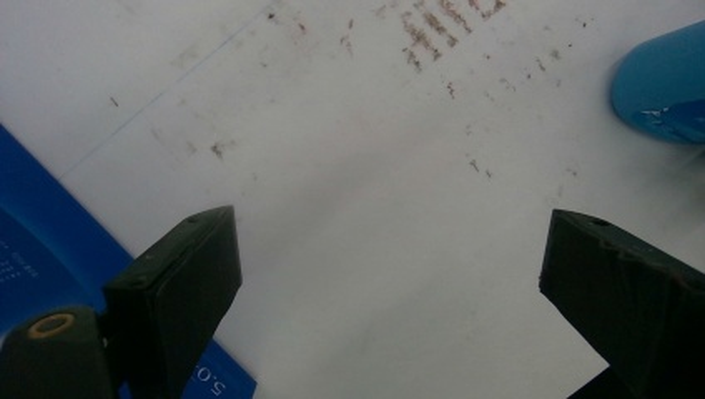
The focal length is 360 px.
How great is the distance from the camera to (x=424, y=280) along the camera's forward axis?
21.3 centimetres

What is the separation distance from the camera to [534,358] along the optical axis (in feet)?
0.739

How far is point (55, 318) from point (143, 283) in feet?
0.049

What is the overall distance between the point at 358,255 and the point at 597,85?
16.9 cm

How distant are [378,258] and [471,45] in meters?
0.130

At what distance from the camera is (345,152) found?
0.657ft

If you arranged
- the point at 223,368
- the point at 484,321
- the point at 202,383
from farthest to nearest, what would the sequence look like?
the point at 484,321, the point at 223,368, the point at 202,383

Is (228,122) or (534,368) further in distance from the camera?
(534,368)

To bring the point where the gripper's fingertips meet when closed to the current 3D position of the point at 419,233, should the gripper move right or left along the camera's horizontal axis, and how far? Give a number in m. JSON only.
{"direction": "right", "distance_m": 0.029}

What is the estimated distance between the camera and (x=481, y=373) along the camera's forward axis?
8.81 inches

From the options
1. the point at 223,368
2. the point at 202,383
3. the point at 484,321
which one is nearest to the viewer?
the point at 202,383

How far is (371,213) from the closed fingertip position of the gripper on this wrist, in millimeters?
92

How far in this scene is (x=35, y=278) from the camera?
139mm

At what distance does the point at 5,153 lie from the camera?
0.172 metres

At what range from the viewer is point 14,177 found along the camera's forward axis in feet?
0.546

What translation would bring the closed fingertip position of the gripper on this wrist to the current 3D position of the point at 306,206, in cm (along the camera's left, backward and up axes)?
(3.5, -8.9, 0.4)

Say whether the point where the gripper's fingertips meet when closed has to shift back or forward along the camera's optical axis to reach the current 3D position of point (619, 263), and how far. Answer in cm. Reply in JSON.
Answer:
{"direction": "back", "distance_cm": 4.5}

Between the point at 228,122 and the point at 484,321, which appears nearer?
the point at 228,122

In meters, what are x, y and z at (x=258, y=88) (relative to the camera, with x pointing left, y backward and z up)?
(0.051, -0.193, 0.060)

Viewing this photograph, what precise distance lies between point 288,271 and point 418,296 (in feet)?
0.255

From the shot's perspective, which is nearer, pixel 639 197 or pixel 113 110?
pixel 113 110

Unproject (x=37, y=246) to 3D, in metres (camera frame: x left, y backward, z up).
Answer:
(0.131, -0.149, -0.019)

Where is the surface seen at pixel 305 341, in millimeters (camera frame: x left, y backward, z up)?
(28, -212, -83)

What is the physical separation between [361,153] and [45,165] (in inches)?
6.63

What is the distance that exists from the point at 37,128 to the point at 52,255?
3.14 inches

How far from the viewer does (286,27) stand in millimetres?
190

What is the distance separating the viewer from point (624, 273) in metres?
0.068
